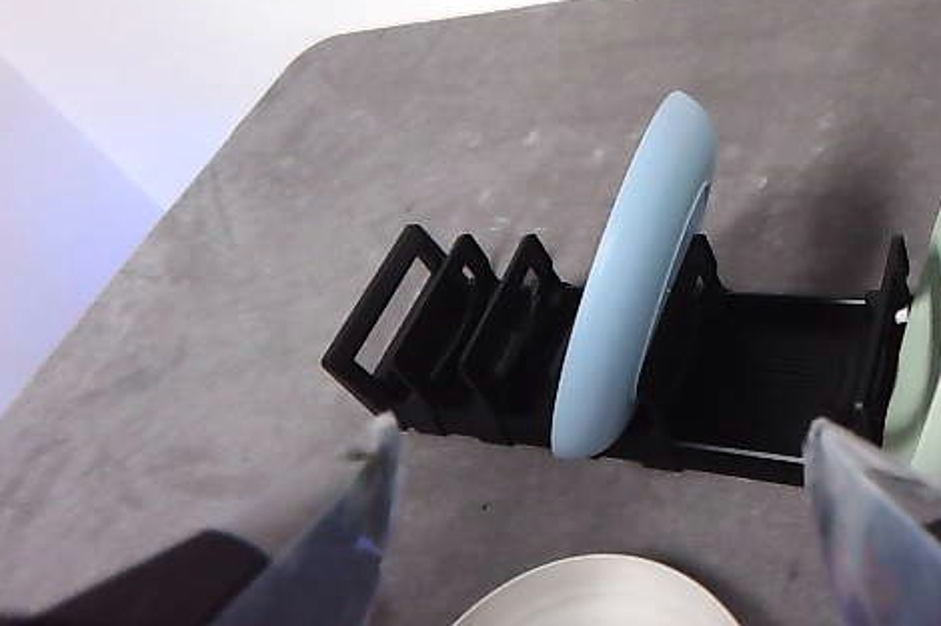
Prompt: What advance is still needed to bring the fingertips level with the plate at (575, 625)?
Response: The plate at (575, 625) is 9.6 in ahead.

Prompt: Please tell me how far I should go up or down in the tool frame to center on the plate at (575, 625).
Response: Shift 10.1 in down.

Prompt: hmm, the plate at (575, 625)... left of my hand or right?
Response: Confirmed: left.

